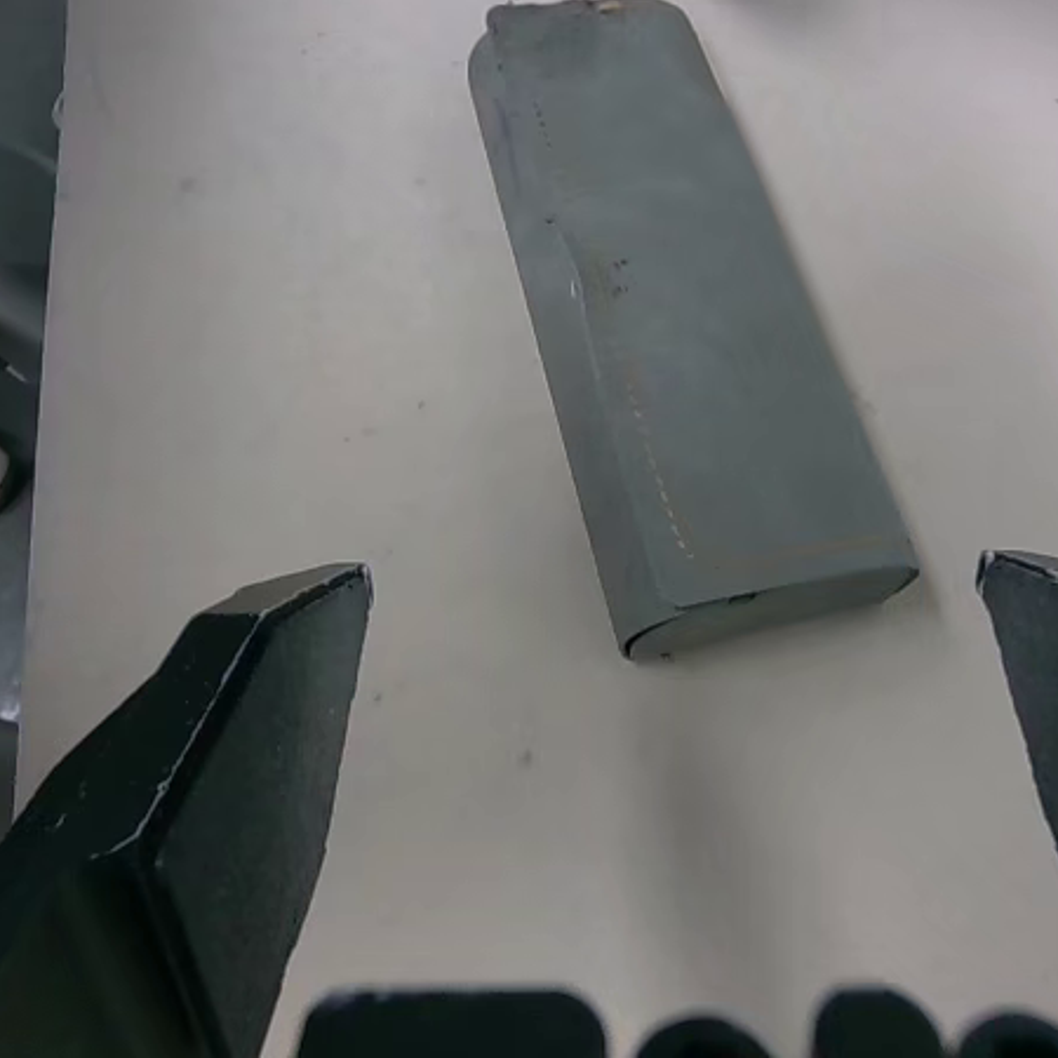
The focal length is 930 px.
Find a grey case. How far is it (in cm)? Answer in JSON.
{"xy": [739, 511], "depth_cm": 16.5}
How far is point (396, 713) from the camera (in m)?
0.166
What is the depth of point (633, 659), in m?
0.172
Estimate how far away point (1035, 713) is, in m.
0.093
